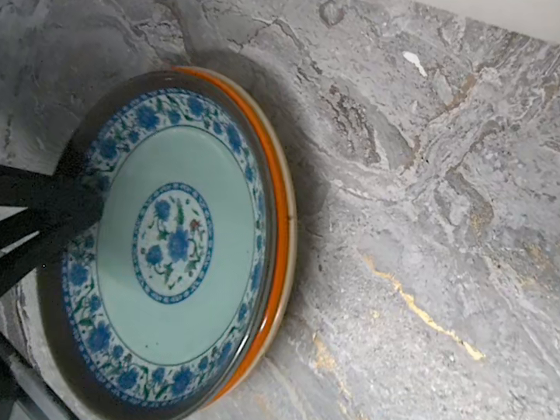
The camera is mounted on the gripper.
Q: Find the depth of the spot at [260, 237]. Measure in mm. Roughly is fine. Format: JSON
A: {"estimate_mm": 236}
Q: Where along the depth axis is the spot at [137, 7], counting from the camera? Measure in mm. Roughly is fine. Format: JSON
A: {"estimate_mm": 328}
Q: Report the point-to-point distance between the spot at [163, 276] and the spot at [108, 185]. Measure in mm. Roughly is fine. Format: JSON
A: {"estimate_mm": 58}
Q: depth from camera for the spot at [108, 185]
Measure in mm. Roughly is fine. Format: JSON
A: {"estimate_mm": 311}
